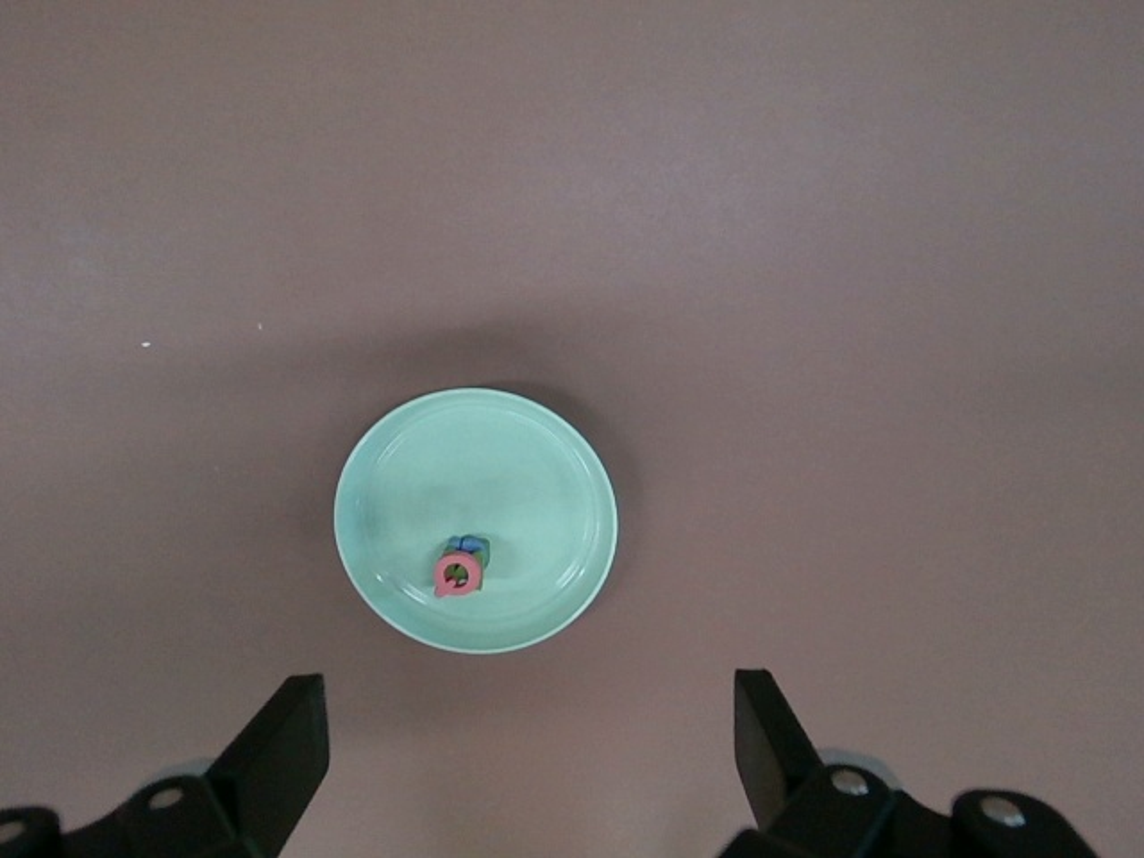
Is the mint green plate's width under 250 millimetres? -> yes
